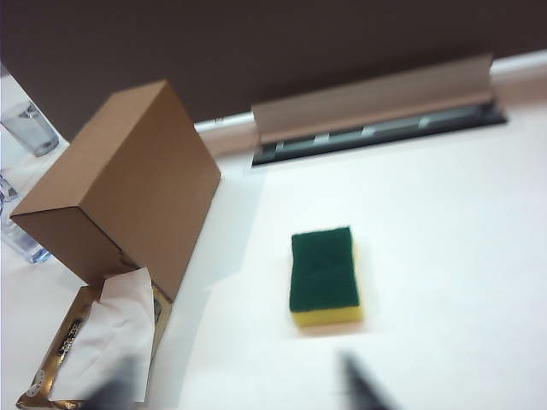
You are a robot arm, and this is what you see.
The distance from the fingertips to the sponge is 0.30 meters.
